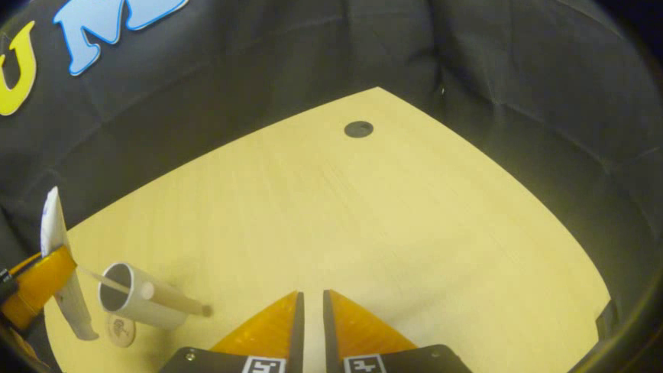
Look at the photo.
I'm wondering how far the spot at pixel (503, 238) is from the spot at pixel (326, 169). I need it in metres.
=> ~0.28 metres
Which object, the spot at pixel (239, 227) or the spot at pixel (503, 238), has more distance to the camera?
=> The spot at pixel (239, 227)
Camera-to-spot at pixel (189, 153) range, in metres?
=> ~0.54 metres
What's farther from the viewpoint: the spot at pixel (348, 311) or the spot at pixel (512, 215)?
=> The spot at pixel (512, 215)
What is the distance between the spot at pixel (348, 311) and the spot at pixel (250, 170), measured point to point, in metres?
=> ~0.37 metres
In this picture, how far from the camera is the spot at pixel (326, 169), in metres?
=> ~0.40 metres
